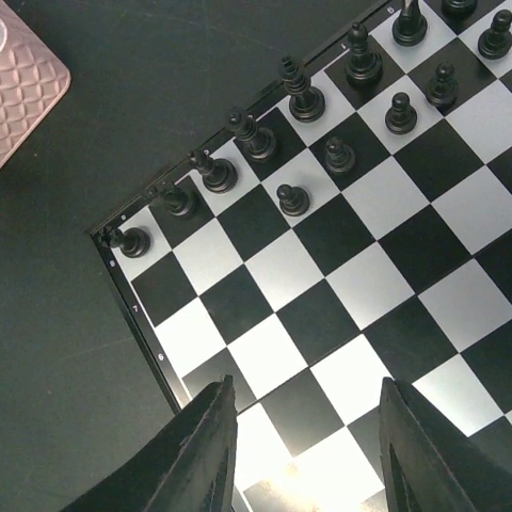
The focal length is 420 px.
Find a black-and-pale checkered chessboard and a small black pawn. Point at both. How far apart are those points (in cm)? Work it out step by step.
Black-and-pale checkered chessboard: at (466, 267), depth ≈ 19.4 cm
Small black pawn: at (495, 43), depth ≈ 19.8 cm
Gap in the image plane ≈ 10.8 cm
Depth gap = 19.8 - 19.4 = 0.4 cm
Distance = sqrt(gap in the image plane^2 + depth gap^2) = sqrt(10.8^2 + 0.4^2) = 10.8 cm
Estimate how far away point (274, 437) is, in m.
0.205
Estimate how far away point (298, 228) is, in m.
0.218
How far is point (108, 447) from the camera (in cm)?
24.3
